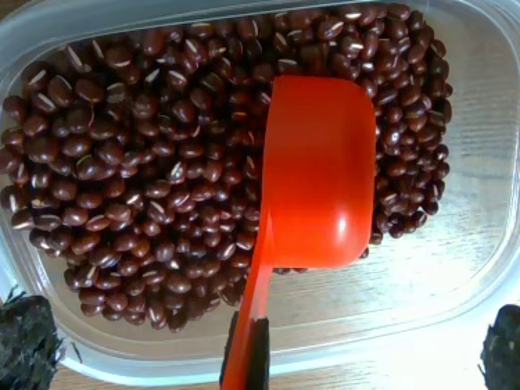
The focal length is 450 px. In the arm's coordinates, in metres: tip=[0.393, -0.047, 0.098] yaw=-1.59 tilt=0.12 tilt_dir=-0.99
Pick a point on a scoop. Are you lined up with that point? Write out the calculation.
Scoop: pixel (316, 206)
Where the gripper would land: (266, 245)
Gap right in the image: about 0.013 m
Gap up in the image: about 0.012 m
Image right, in the arm's axes = (cos(yaw), sin(yaw)) = (cos(-1.59), sin(-1.59)) = (-0.019, -1.000)
Image up, in the arm's axes = (-sin(yaw), cos(yaw)) = (1.000, -0.019)
Move = gap right * image right + gap up * image up = 0.013 * (-0.019, -1.000) + 0.012 * (1.000, -0.019) = (0.012, -0.013) m
Goal = tip + move = (0.393, -0.047) + (0.012, -0.013) = (0.405, -0.060) m
Distance to move = sqrt(0.012^2 + (-0.013)^2) = 0.018 m
Lined up (within 0.02 m)? 0.018 < 0.02, so yes
